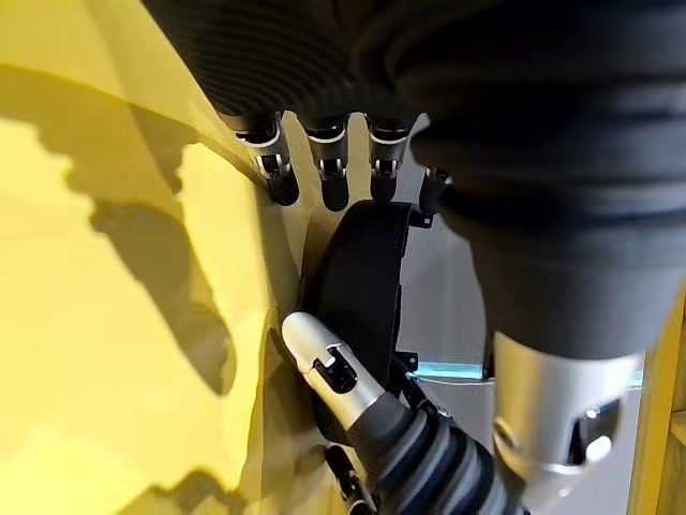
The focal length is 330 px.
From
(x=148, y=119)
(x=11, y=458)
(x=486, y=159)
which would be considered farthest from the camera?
(x=148, y=119)

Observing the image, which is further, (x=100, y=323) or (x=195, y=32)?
(x=100, y=323)

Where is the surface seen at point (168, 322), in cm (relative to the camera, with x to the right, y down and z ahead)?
(-6.2, 1.6, 11.4)

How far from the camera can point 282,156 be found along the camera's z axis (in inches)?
5.70

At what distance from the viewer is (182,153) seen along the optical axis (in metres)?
0.12

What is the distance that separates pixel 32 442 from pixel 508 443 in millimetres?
108

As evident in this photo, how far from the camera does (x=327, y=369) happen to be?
0.16 m

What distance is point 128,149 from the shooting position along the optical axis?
0.10 m

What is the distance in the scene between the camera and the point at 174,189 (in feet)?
0.38

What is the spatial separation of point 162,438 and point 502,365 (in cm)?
10.9

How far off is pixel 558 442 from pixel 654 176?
0.174ft

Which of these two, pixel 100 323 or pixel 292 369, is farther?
pixel 292 369

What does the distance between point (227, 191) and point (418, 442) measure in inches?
5.54

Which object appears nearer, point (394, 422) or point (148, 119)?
point (148, 119)

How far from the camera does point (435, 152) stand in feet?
0.19

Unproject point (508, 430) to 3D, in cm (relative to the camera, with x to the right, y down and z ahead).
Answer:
(3.4, 3.4, 7.4)

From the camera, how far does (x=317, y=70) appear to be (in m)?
0.07

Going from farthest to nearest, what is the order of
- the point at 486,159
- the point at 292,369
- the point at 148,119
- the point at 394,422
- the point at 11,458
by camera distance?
the point at 292,369 > the point at 394,422 > the point at 148,119 > the point at 11,458 > the point at 486,159

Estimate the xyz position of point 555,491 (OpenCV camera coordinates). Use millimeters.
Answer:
(46, 49, 76)

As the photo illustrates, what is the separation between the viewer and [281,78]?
7.9cm

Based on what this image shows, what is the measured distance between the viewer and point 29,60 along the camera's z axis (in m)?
0.07

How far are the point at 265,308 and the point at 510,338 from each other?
134 mm

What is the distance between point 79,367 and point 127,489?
0.04 m
